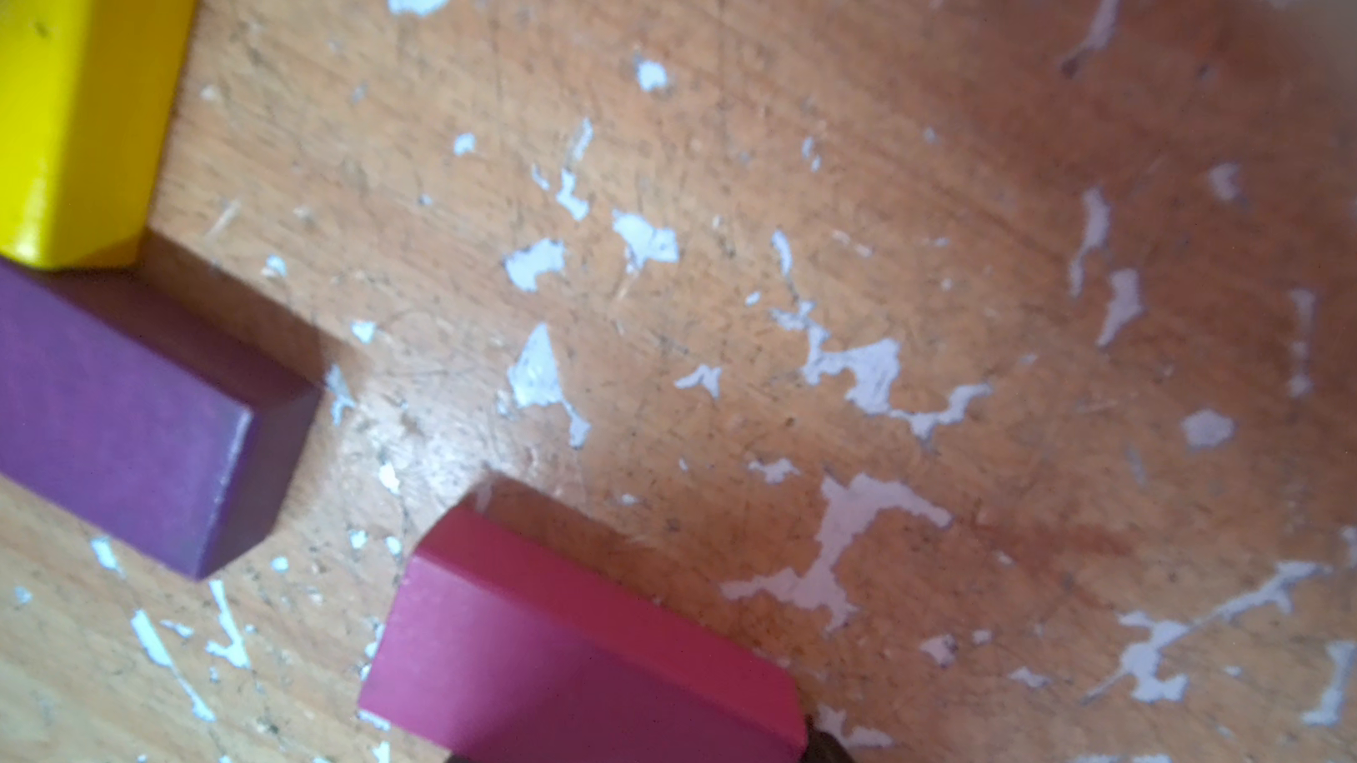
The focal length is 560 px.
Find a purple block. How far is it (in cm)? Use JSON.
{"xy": [60, 394], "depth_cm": 7.4}
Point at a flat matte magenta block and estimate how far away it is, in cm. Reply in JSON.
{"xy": [579, 677], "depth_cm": 7.9}
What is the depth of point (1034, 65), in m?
0.070
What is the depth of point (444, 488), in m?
0.091
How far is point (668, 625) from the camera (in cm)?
8.8
